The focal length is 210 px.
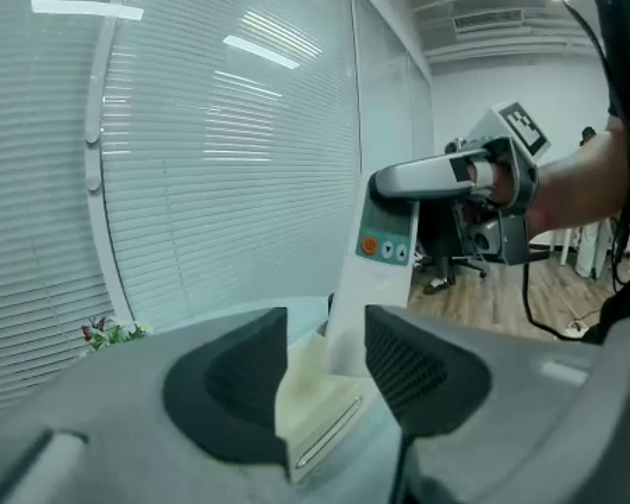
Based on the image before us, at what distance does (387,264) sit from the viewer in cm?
15.5

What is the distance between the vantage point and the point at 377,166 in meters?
1.215

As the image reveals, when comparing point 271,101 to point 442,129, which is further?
point 442,129

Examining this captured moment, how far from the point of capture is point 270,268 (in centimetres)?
75.9

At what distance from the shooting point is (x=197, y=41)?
0.354 m

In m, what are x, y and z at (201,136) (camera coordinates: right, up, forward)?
(-0.312, 0.298, 0.472)

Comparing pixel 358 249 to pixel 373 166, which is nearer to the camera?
pixel 358 249

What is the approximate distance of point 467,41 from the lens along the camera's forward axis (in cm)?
140.0

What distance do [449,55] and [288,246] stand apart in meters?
3.266

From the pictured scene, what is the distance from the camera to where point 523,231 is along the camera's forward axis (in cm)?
13.7

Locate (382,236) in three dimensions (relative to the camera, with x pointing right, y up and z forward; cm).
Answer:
(5.1, 1.1, 15.6)

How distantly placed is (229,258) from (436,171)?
616mm

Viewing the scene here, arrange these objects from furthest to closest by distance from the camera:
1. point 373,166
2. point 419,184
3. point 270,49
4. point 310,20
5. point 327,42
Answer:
point 373,166
point 327,42
point 310,20
point 270,49
point 419,184

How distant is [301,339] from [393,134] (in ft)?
5.010

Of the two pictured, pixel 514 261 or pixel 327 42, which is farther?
pixel 327 42

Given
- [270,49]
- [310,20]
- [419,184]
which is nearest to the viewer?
[419,184]

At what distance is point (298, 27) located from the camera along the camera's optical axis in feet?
1.788

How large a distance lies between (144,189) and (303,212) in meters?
0.550

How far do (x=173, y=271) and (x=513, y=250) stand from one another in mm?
664

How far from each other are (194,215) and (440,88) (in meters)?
3.396

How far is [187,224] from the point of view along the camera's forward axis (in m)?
0.516

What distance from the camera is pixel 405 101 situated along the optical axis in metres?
1.435

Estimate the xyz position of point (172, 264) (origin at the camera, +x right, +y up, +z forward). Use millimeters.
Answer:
(-375, -45, 510)
